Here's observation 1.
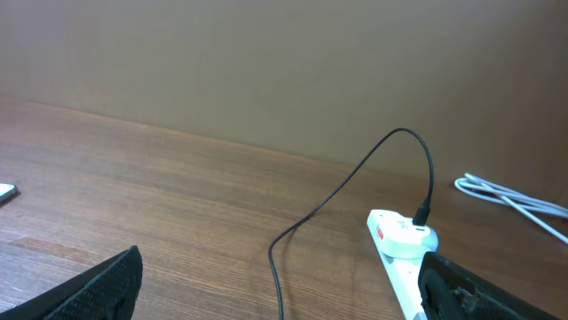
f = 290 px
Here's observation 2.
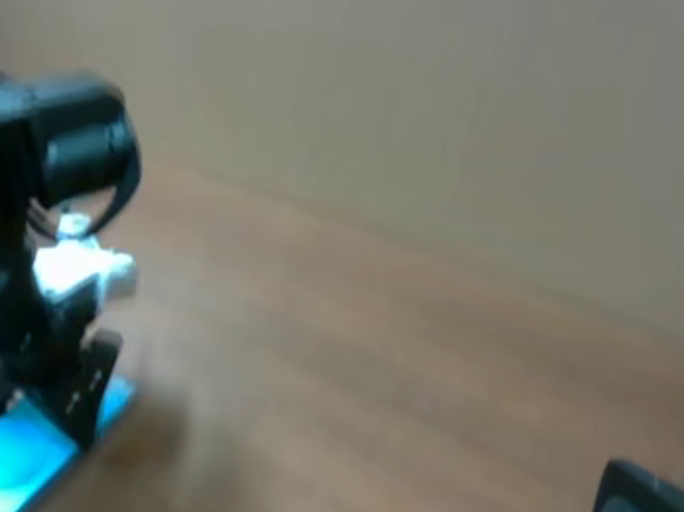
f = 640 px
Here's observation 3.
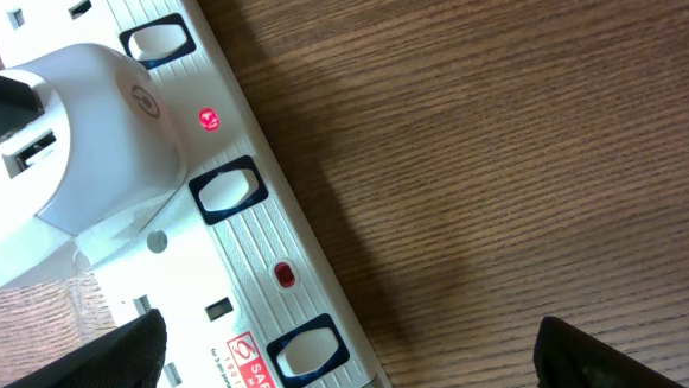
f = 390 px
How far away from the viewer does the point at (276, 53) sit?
139 mm or so.
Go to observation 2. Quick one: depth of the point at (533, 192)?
It's roughly 610 mm from the lens.
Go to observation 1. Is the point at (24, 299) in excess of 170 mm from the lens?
yes
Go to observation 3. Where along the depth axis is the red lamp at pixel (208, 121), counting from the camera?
That's 120 mm.
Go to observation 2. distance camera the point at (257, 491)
Approximately 407 mm.
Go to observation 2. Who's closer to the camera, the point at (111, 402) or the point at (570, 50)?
the point at (111, 402)
